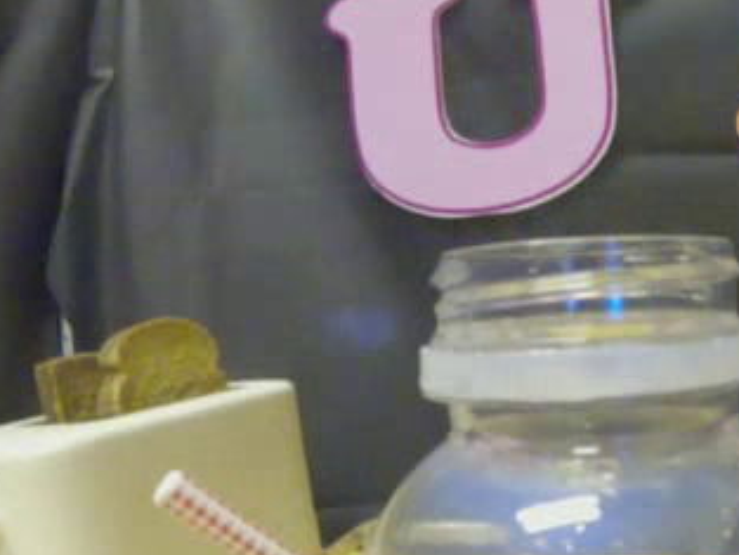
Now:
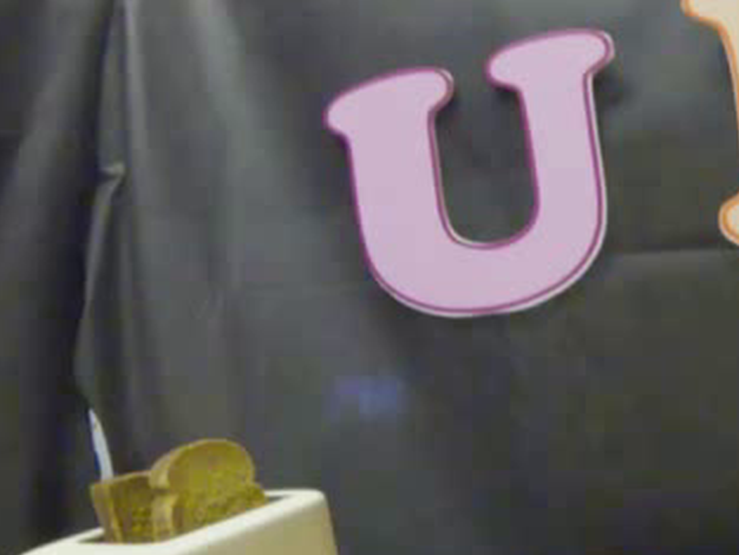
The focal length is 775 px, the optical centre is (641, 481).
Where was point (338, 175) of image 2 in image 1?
[335, 75]
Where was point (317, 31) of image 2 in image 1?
out of view
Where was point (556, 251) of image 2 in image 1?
[560, 150]
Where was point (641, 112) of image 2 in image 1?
[658, 16]
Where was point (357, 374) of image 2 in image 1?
[341, 279]
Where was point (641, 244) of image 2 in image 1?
[650, 147]
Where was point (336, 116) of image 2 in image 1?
[337, 17]
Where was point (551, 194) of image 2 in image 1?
[558, 93]
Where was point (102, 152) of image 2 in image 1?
[93, 57]
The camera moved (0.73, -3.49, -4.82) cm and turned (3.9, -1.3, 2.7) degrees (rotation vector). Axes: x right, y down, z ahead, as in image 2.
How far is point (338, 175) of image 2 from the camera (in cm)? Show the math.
Same point in image 1: (335, 75)
Lens distortion: too large to triangulate
Depth by eye ≈ 68.7 cm
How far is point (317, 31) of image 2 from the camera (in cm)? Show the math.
Same point in image 1: out of view, so can't triangulate
Depth by eye ≈ 66.0 cm
